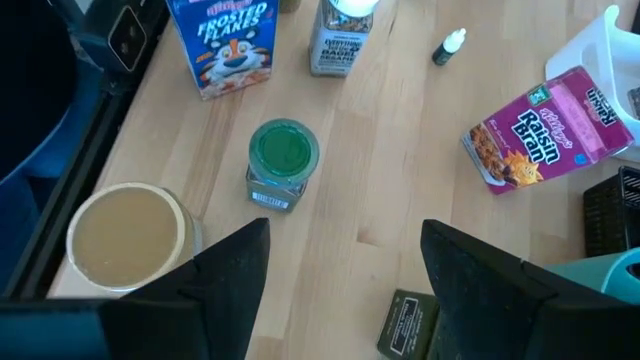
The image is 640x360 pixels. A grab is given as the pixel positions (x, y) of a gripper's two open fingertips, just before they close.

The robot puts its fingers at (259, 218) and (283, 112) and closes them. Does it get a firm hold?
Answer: Yes

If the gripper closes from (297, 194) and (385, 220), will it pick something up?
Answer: No

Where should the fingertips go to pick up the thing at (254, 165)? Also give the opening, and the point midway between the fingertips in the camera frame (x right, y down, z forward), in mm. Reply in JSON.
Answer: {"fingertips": [[234, 153], [325, 176]], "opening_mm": 66, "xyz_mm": [-26, -10, 232]}

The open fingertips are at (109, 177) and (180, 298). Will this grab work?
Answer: Yes

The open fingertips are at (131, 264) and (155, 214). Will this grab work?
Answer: No

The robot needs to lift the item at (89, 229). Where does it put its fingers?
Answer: [[115, 307], [168, 177]]

